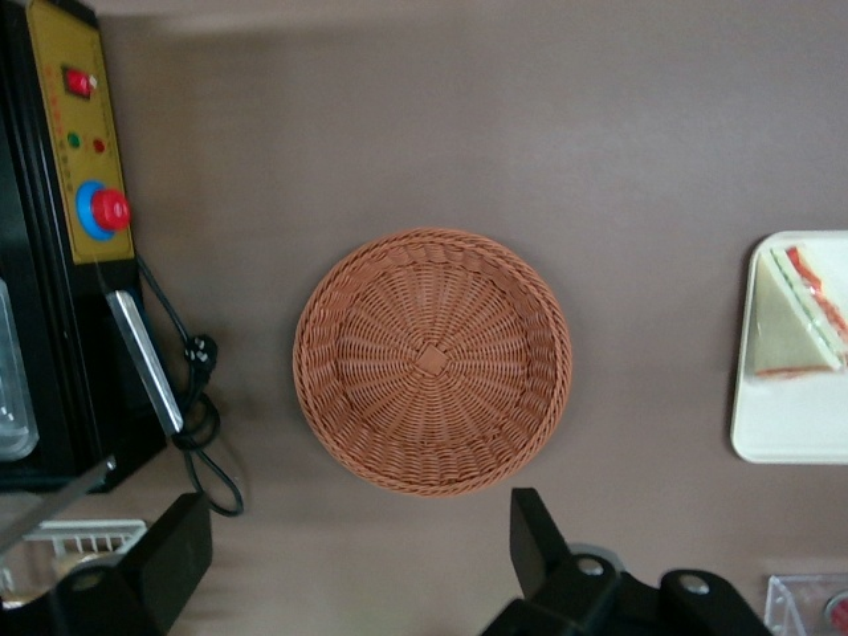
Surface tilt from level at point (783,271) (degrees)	4
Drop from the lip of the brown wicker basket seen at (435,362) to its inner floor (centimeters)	4.6
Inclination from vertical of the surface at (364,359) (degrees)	88
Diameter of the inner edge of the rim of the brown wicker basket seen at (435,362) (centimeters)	27.5
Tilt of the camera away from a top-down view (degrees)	11
